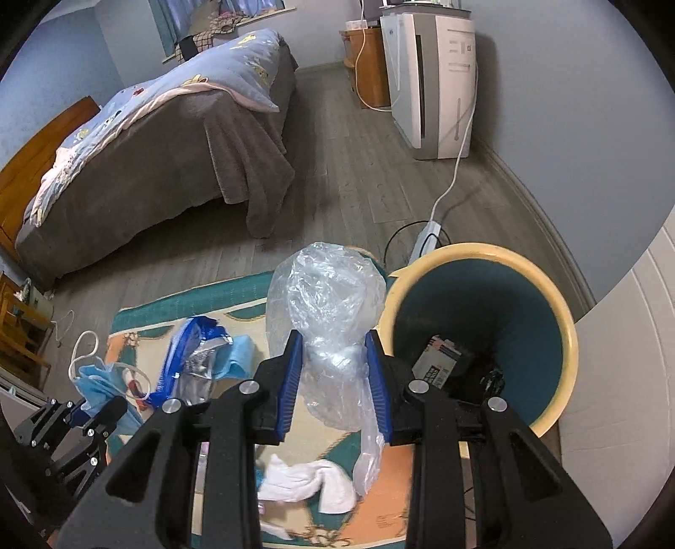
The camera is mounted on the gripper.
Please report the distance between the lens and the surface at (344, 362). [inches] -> 4.3 in
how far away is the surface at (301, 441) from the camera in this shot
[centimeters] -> 23.9 cm
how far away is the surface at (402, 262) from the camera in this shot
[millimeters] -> 628 mm
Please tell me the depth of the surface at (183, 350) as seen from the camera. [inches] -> 10.3 in
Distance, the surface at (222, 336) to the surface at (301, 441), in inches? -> 6.1 in
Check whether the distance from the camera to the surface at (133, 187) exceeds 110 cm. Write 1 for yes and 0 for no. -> 0
